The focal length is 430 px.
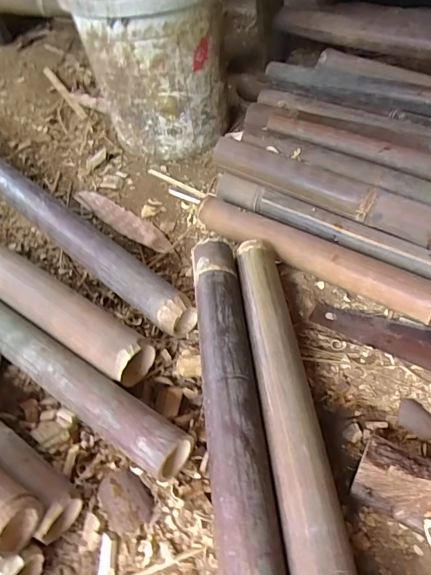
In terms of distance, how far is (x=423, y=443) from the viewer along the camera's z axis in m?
0.502

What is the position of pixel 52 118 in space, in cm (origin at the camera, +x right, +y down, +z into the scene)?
(-39.5, -41.4, 108.4)

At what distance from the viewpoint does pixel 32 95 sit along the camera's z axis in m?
1.163

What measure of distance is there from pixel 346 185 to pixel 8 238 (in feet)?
1.981

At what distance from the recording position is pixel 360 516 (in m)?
0.459

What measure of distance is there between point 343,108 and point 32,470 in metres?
0.852

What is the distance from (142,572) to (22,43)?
1.497m

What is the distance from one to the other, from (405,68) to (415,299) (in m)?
0.641

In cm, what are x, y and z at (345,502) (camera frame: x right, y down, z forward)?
(14.7, 24.1, 46.9)

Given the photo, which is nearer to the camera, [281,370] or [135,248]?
[281,370]

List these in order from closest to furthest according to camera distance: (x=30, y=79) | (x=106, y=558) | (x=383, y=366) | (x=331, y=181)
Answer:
(x=106, y=558)
(x=383, y=366)
(x=331, y=181)
(x=30, y=79)

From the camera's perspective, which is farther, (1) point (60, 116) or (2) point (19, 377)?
(1) point (60, 116)

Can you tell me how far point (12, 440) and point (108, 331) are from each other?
15.8cm

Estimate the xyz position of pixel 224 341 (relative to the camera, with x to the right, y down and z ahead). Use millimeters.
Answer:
(12, 67, 533)

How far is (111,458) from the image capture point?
0.516m

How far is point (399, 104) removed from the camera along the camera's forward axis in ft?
2.879

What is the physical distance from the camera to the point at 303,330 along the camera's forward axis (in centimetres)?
62.2

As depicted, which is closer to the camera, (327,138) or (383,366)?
(383,366)

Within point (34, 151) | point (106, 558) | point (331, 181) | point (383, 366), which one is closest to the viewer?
point (106, 558)

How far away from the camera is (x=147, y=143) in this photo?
35.55 inches

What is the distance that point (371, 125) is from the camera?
2.776 feet

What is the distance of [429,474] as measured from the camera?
42.8cm

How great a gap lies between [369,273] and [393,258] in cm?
6.1
